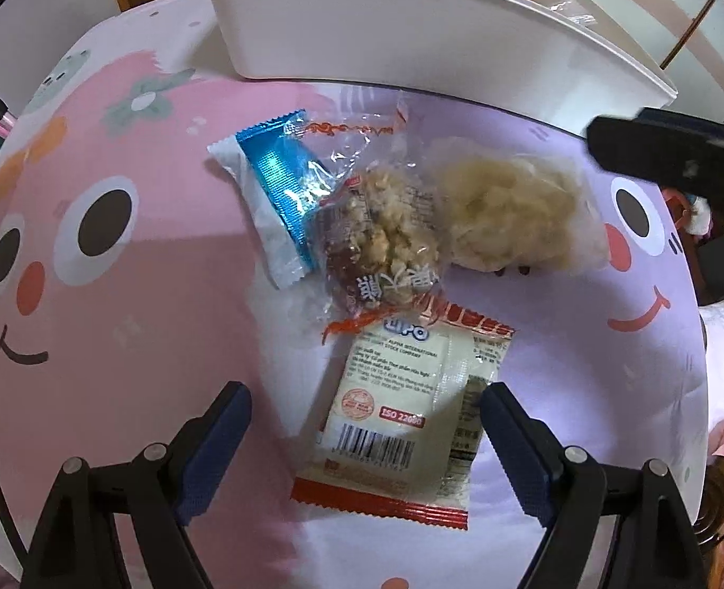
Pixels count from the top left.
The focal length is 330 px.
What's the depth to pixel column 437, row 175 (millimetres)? 132 millimeters
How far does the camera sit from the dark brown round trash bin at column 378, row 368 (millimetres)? not in the image
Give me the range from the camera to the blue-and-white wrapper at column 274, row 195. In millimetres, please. 121 millimeters
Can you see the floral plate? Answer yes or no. no
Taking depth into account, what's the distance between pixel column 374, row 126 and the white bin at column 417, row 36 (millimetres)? 75 millimeters
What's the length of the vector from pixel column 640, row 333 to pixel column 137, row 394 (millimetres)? 273 millimeters
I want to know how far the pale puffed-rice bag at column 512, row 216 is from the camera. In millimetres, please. 115 millimeters
